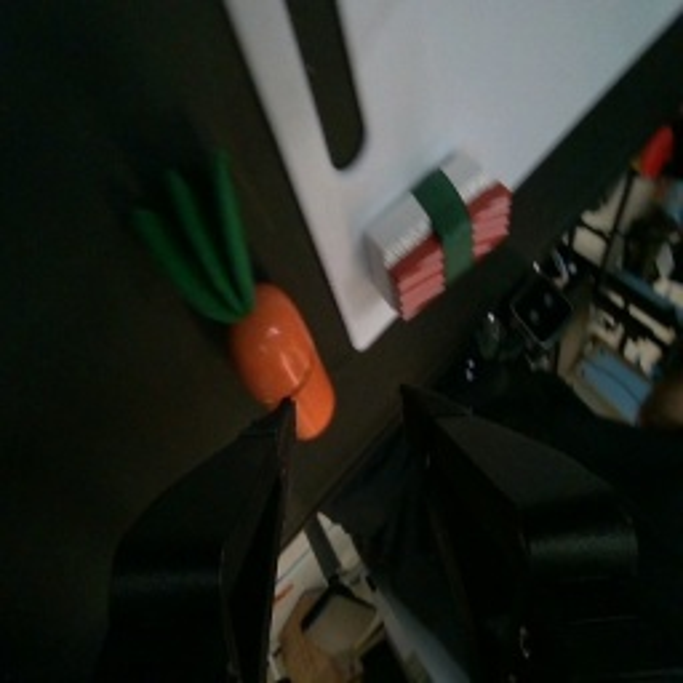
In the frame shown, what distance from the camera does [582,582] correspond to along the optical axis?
7.2 cm

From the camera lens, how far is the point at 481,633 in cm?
9.9

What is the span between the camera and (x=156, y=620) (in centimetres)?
6.9

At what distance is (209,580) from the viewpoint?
69 millimetres

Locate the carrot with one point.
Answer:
(278, 361)

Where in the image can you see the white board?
(508,108)

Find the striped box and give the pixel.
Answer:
(436, 236)

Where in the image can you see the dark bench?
[110,161]

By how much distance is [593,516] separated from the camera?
7.3cm

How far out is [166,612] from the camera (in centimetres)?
6.9

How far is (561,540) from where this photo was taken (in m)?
0.072
